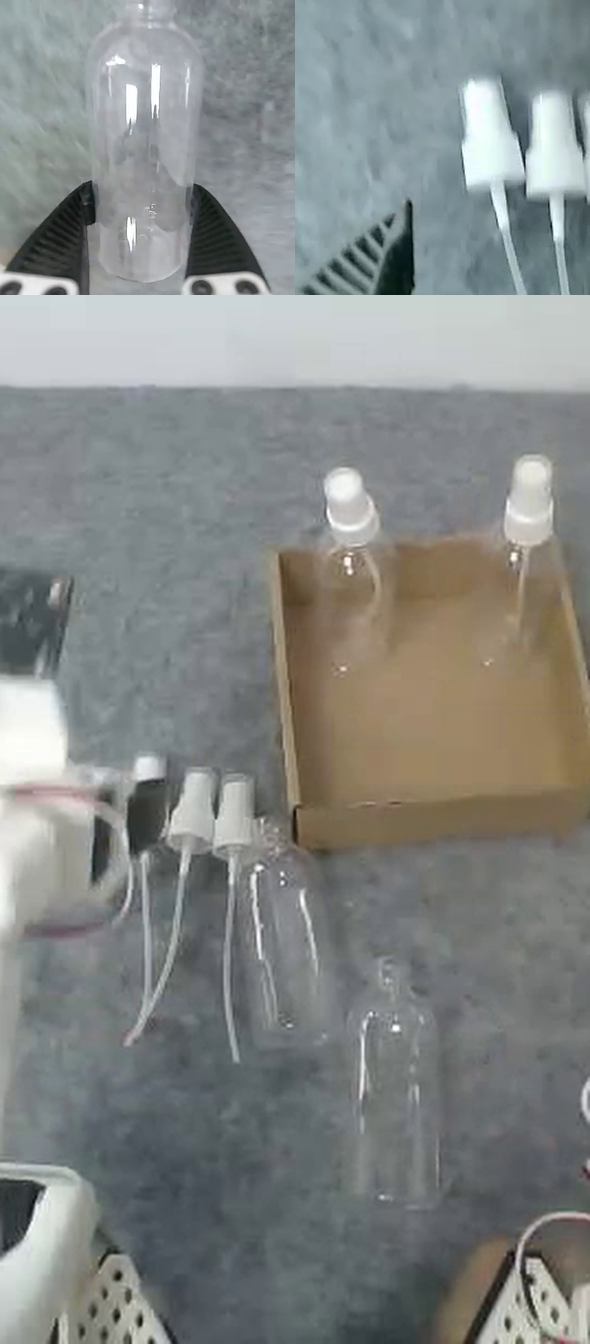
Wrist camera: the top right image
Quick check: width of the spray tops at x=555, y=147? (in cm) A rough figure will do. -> Approx. 2 centimetres.
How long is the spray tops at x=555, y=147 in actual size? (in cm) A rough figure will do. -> Approx. 4 centimetres.
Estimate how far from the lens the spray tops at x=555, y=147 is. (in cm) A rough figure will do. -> Approx. 20 centimetres.
